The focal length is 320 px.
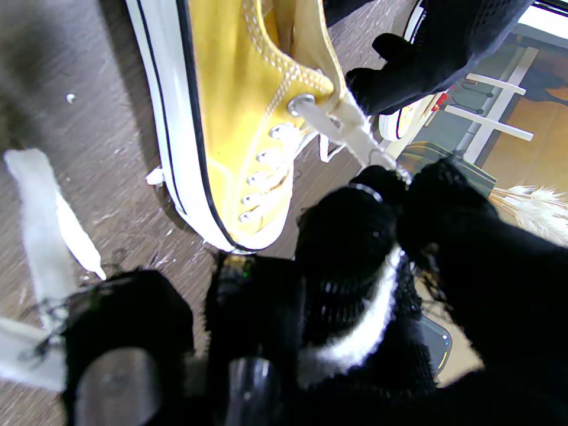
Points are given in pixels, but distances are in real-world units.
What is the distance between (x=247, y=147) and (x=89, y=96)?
0.222 ft

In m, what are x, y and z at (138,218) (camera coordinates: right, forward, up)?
(-0.088, 0.194, -0.003)

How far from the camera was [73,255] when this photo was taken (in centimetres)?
16.6

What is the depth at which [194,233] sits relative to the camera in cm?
25.7

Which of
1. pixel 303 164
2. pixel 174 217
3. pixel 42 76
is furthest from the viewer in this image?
pixel 303 164

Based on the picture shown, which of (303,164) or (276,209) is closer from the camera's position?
(276,209)

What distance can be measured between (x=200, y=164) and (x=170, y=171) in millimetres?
34

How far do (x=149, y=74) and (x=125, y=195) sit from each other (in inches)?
2.64

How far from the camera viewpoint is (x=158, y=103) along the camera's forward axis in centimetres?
15.2

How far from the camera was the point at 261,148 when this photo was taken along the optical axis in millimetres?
158

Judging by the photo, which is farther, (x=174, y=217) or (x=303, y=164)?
(x=303, y=164)

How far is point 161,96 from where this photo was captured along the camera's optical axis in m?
0.145

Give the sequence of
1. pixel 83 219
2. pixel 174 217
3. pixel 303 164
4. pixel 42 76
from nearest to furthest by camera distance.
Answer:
pixel 42 76 → pixel 83 219 → pixel 174 217 → pixel 303 164

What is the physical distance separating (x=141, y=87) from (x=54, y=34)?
43mm

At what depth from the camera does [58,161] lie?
0.437ft

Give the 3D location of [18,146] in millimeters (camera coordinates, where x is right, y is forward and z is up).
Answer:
(-98, 117, 24)

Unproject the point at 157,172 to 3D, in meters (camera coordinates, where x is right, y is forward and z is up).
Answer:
(-0.074, 0.187, 0.023)

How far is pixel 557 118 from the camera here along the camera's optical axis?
0.634m

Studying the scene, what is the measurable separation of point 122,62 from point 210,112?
0.138 feet

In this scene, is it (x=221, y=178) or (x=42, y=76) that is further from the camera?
(x=221, y=178)

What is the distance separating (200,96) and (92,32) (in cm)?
4.4

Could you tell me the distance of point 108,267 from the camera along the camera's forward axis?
0.193 metres

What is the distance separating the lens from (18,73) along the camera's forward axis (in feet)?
0.347
